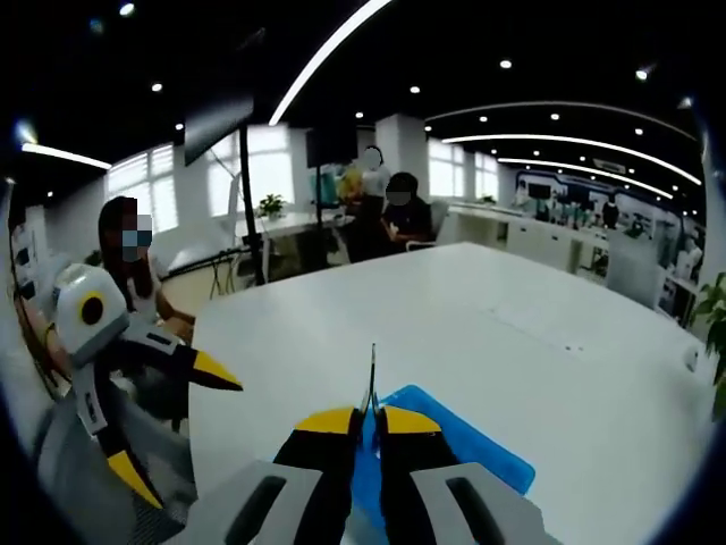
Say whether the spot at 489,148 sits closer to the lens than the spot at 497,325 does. No.
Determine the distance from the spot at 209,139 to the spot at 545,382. 43.5 inches.
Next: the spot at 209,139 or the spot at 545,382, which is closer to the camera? The spot at 545,382.
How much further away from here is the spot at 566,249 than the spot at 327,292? 44.7 inches.
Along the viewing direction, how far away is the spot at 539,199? 153.7 inches.
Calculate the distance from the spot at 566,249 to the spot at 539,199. 125.5 inches.
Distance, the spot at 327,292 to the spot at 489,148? 254.9 inches.
